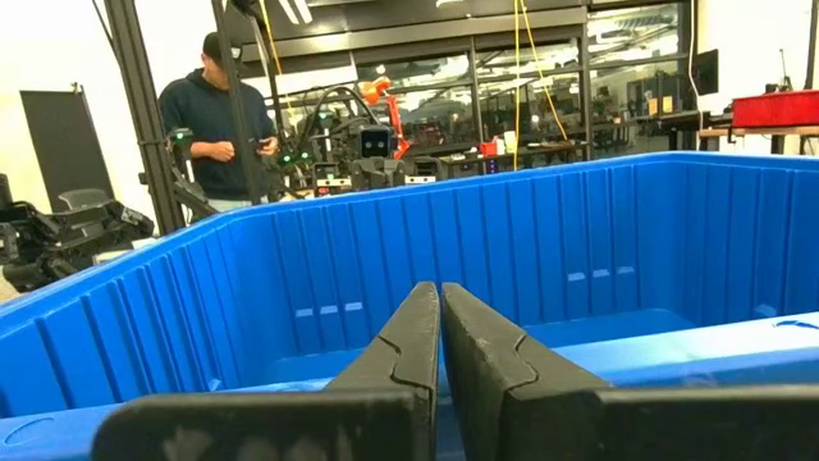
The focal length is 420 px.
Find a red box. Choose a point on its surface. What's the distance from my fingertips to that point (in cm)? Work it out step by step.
Where the fingertips would meet: pixel (447, 297), depth ≈ 10.9 cm
Red box: pixel (777, 109), depth ≈ 274.5 cm
Ahead = object depth − fingertip depth = 274.5 − 10.9 = 263.6 cm
Right of the fingertips ≈ 245.8 cm
Down from the fingertips ≈ -79.7 cm
Total distance = √(ahead² + right² + down²) = √(263.6² + 245.8² + (-79.7)²) = 369.1 cm
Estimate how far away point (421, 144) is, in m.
5.147
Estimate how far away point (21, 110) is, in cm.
285.9
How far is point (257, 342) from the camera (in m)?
0.479
